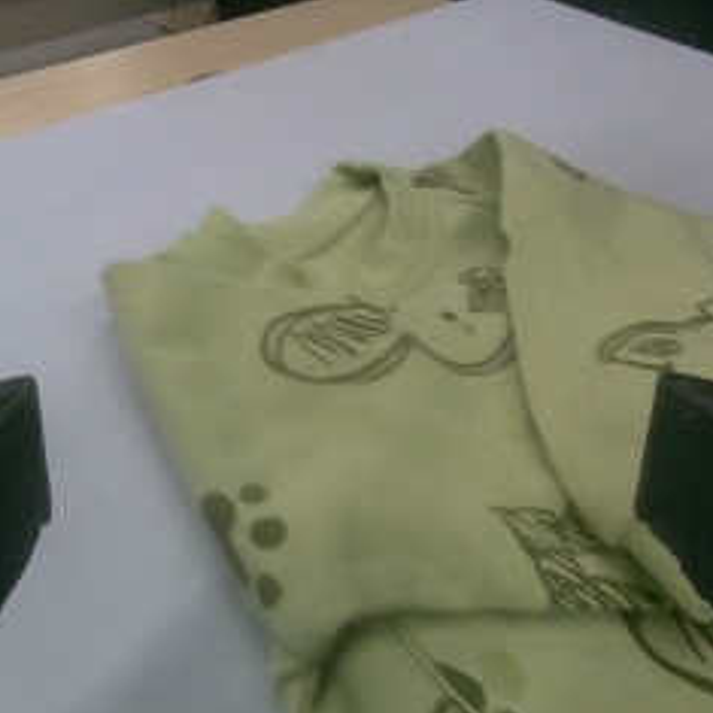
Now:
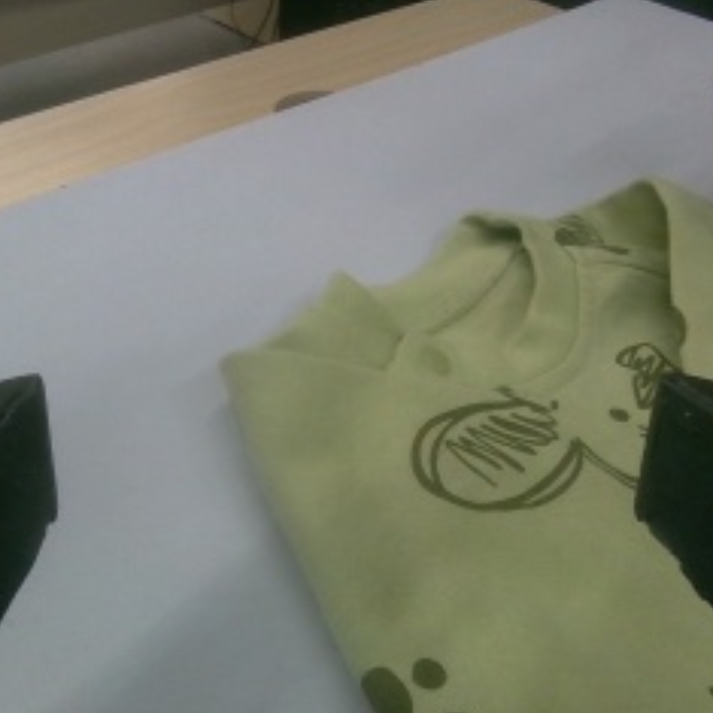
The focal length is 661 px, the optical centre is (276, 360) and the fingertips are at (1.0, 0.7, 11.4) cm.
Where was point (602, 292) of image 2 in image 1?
[449, 225]
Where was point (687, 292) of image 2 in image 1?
[513, 220]
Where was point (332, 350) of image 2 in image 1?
[200, 264]
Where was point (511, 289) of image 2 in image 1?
[371, 224]
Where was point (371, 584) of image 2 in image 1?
[215, 434]
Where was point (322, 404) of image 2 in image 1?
[187, 304]
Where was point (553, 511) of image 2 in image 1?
[379, 384]
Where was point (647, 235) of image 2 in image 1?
[493, 179]
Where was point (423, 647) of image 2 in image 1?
[251, 476]
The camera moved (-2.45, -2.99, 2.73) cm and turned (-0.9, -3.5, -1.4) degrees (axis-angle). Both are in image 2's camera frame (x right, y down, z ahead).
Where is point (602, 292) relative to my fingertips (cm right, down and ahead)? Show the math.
Same point in image 1: (449, 225)
Lens distortion: small
Without the rotation = (449, 225) rotated by (0.9, 3.5, 1.4) degrees = (497, 216)
Shift in x = 497 - 602 = -105 px
Pixels from centre = 497 - 276 = 221 px
Depth = (focal length * move right - pixels from centre * move ahead) / shift = (661 * (-2.45) - 221 * 2.73) / (-105) = (-1619.45 - 603.33) / (-105) = -2222.78 / (-105) = 21.2 cm
Right of the camera = (x - centre x) * depth / focal length = (602 - 276) * 21.2 / 661 = 10.5 cm
Down from the camera = (y - centre y) * depth / focal length = (292 - 360) * 21.2 / 661 = -2.2 cm
Offset = (right, down, depth) - fingertips = (10.5, -2.2, 21.2) - (1.0, 0.7, 11.4) = (9.5, -2.9, 9.8) cm
Would closing now pinch that exact spot? no
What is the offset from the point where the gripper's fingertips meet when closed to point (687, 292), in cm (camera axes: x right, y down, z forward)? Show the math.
Same point in image 1: (513, 220)
Lens distortion: small
Without the rotation = (513, 220) rotated by (0.9, 3.5, 1.4) degrees = (564, 212)
Shift in x = 564 - 687 = -123 px
Pixels from centre = 564 - 276 = 288 px
Depth = (focal length * move right - pixels from centre * move ahead) / shift = (661 * (-2.45) - 288 * 2.73) / (-123) = (-1619.45 - 786.24) / (-123) = -2405.69 / (-123) = 19.6 cm
Right of the camera = (x - centre x) * depth / focal length = (687 - 276) * 19.6 / 661 = 12.2 cm
Down from the camera = (y - centre y) * depth / focal length = (292 - 360) * 19.6 / 661 = -2.0 cm
Offset = (right, down, depth) - fingertips = (12.2, -2.0, 19.6) - (1.0, 0.7, 11.4) = (11.2, -2.7, 8.2) cm
Would closing now pinch that exact spot? no
